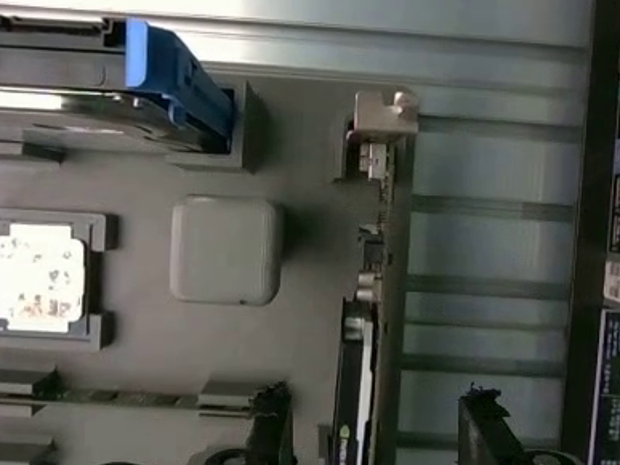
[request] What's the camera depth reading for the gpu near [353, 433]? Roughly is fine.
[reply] 24 centimeters from the camera.
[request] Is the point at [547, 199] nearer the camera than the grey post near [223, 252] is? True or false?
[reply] False.
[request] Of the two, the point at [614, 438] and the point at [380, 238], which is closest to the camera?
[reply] It's the point at [380, 238].
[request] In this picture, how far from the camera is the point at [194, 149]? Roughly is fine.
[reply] Looks like 27 centimeters.
